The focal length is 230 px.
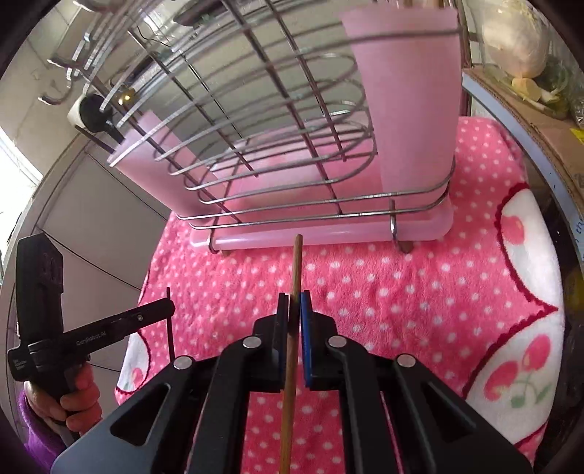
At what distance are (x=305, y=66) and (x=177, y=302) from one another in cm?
27.7

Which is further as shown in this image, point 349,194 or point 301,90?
point 301,90

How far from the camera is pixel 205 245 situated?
0.23 meters

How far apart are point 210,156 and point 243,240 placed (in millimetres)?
1046

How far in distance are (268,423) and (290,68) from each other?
37.83 inches

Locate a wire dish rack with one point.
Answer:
(256, 120)

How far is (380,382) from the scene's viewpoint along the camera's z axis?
0.07m

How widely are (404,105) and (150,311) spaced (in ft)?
0.77

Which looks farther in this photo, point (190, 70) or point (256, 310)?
point (190, 70)

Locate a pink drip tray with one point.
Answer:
(329, 233)

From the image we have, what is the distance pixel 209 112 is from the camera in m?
0.83

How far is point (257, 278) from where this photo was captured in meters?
0.22

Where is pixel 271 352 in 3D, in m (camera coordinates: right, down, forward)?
(-0.008, 0.043, 0.079)

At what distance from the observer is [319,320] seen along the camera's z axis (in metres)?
0.10

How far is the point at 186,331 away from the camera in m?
0.22

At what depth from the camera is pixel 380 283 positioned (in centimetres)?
16.8

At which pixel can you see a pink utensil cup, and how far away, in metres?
[412,109], 0.080 metres

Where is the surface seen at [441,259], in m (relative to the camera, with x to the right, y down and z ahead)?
(0.120, 0.015, 0.154)

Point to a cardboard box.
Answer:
(529,120)

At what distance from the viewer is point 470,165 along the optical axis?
0.555ft

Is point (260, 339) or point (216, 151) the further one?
point (216, 151)
